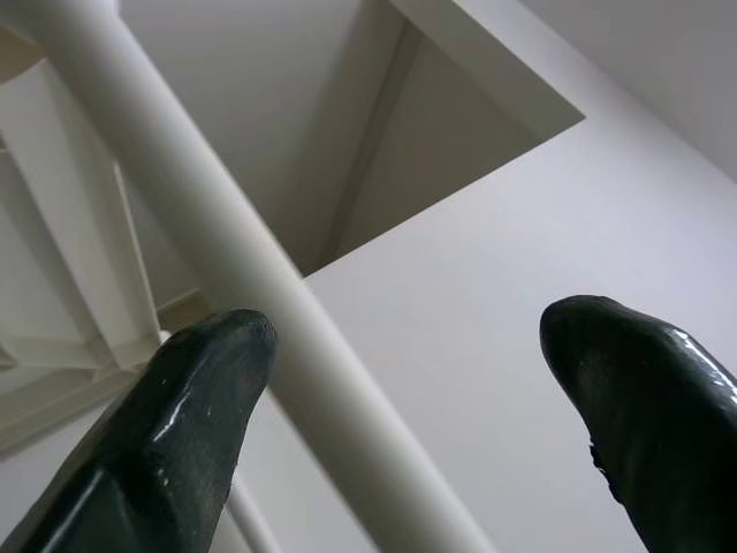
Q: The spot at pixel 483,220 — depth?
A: 84.0 cm
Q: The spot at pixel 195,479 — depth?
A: 6.4 cm
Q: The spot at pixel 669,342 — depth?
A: 6.7 cm
